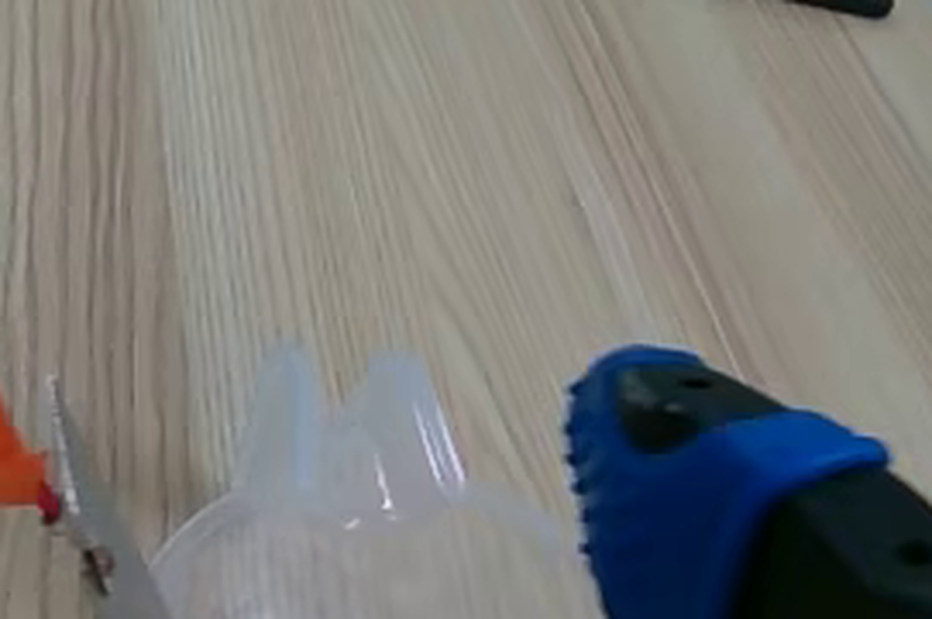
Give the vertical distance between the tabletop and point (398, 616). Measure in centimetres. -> ~4.9 centimetres
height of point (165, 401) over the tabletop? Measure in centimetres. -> ~0.0 centimetres
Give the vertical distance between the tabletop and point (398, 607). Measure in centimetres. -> ~5.1 centimetres
